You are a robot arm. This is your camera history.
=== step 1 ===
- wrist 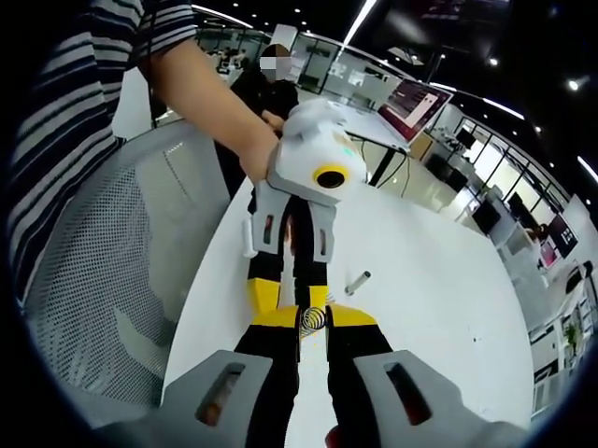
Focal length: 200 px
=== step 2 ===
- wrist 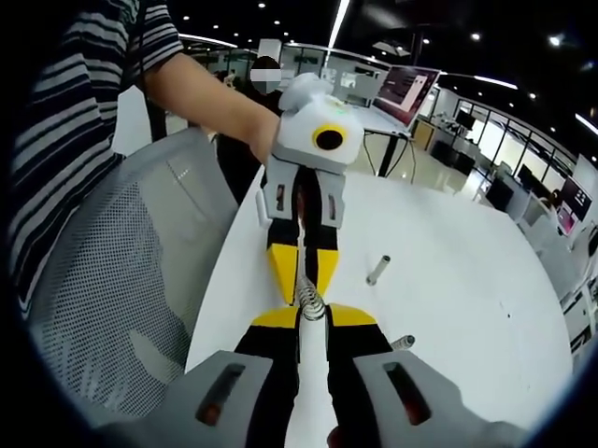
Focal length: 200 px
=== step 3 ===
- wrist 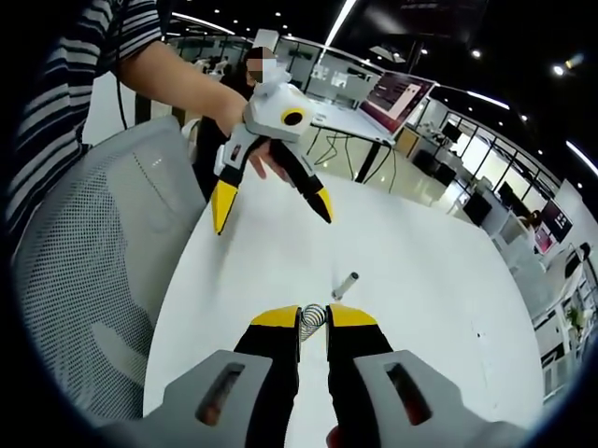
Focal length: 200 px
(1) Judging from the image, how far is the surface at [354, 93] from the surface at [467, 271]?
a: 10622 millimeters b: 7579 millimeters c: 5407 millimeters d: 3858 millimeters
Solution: c
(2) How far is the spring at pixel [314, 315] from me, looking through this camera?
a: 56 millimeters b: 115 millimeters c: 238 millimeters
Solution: b
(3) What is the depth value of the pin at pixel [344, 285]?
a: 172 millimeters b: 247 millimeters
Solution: b
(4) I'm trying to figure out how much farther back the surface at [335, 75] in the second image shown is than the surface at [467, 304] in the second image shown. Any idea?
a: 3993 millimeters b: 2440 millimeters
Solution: a
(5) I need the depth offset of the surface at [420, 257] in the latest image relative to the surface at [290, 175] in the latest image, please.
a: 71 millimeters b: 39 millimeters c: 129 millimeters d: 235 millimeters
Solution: c
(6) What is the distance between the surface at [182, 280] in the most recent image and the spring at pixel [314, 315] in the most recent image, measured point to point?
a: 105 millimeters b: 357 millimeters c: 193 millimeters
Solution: c
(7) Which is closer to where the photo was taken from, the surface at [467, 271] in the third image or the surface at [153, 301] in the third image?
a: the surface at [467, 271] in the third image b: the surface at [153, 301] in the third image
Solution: b
